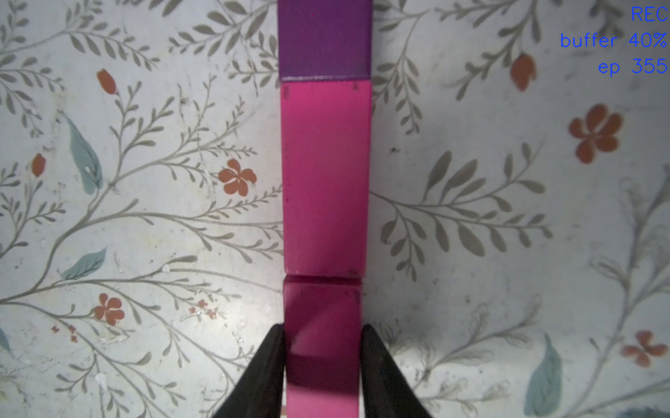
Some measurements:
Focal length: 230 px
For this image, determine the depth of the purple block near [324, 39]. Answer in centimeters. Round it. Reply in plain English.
Depth: 7cm.
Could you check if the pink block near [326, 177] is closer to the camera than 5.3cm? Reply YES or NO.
NO
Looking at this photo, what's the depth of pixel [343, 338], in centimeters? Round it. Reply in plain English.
Depth: 8cm.
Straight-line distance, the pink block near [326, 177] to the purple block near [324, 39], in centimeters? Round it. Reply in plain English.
Around 4cm, point to point.
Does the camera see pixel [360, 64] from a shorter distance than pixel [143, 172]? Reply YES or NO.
YES
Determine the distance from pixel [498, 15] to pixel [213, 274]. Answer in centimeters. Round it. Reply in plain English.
Approximately 14cm.
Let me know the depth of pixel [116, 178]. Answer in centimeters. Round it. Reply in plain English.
Roughly 10cm.
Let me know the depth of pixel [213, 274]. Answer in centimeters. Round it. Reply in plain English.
Looks like 10cm.
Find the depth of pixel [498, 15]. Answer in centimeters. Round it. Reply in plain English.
8cm or so.
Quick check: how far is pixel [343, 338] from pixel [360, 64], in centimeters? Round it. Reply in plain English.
Approximately 9cm.
